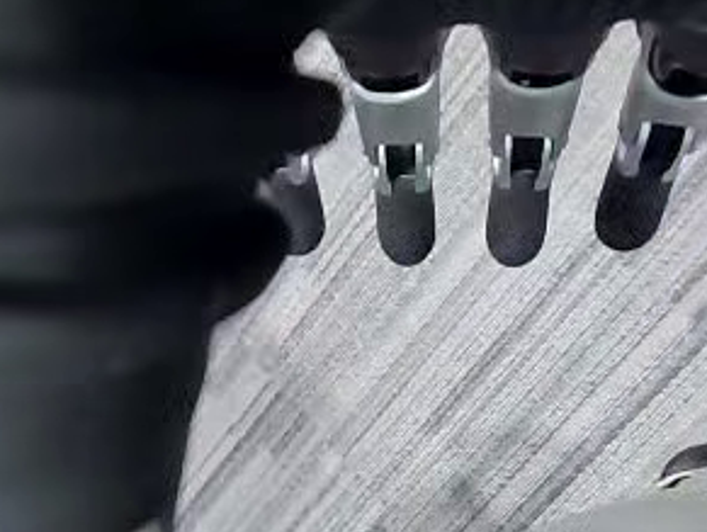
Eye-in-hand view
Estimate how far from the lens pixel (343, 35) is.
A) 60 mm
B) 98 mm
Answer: B) 98 mm
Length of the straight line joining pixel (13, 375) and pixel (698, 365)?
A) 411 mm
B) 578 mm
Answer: B) 578 mm
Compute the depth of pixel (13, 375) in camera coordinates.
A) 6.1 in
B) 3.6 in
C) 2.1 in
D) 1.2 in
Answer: C) 2.1 in
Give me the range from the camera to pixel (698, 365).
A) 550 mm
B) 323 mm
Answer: A) 550 mm
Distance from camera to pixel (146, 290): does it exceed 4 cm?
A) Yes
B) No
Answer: A) Yes
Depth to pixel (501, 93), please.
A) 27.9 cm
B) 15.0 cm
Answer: B) 15.0 cm
